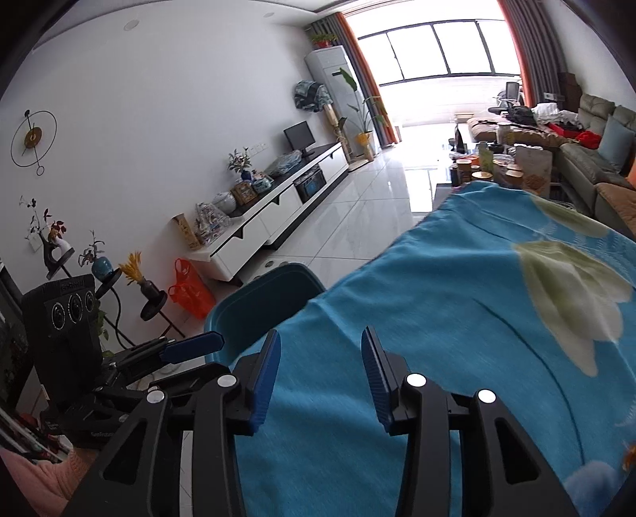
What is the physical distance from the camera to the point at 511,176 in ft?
1.980

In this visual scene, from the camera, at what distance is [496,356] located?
133 mm

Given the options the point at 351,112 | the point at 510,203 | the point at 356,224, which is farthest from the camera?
the point at 351,112

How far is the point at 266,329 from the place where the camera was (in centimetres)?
44.3

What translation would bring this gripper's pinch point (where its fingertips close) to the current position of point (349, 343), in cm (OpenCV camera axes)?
(2.3, 1.9, 6.2)

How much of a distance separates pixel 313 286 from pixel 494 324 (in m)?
0.269

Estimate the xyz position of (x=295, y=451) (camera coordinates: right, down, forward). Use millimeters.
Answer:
(-17, 121, 135)

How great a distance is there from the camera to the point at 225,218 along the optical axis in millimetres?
1679

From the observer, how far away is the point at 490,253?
18.7cm

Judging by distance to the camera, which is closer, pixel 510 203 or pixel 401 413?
pixel 401 413

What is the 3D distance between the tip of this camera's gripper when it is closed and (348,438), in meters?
0.072

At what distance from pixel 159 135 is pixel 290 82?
5.951 feet

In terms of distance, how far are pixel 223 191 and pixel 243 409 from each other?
2084mm

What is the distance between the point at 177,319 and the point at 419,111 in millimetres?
4772

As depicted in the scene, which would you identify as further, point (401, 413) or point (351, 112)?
point (351, 112)

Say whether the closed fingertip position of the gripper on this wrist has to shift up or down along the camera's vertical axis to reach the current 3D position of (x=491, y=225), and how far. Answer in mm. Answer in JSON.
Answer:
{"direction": "up", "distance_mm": 93}

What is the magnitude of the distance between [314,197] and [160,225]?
4.518ft

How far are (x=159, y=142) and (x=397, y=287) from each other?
194.7 centimetres

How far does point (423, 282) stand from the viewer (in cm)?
20.9

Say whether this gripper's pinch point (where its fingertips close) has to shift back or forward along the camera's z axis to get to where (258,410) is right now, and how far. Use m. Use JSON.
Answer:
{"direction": "back", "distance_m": 0.057}

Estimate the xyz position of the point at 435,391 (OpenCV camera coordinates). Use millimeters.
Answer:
(39, 39, 68)

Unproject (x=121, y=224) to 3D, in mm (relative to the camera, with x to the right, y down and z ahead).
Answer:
(-1331, -337, 1212)

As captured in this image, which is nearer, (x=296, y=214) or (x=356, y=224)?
(x=356, y=224)

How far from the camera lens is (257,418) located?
0.225 ft

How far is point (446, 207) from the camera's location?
27.4 cm

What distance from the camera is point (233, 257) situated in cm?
162.2

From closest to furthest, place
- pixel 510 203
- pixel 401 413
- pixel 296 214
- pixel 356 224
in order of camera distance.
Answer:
pixel 401 413 < pixel 510 203 < pixel 356 224 < pixel 296 214
